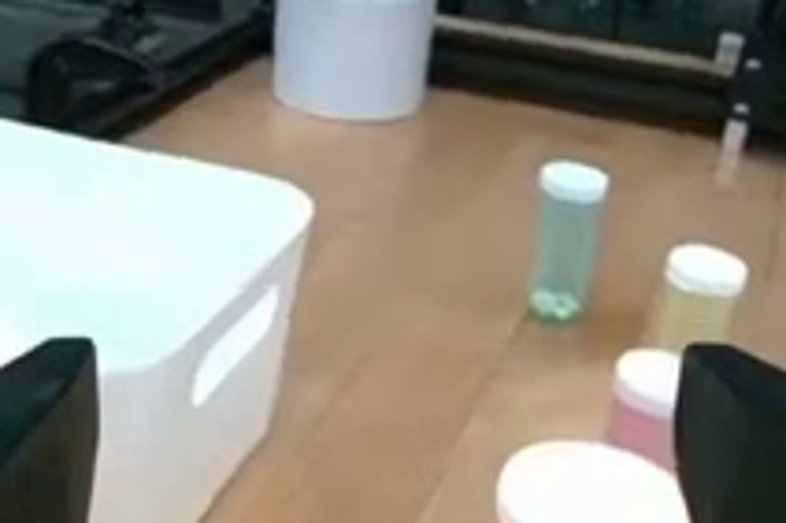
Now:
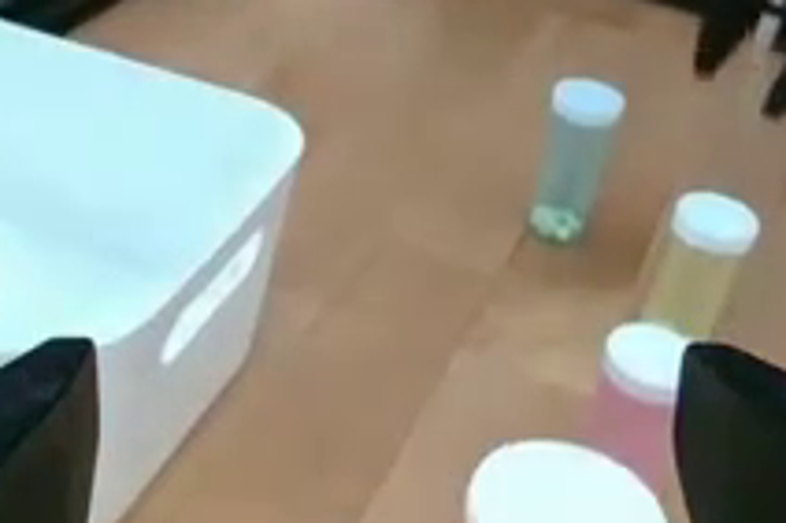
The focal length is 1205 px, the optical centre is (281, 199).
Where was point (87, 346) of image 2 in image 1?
on the gripper
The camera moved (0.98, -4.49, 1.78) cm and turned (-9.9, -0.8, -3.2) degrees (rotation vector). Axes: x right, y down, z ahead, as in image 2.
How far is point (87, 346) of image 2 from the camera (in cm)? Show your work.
In image 1: it moves with the camera, so can't triangulate
Depth ≈ 10.5 cm
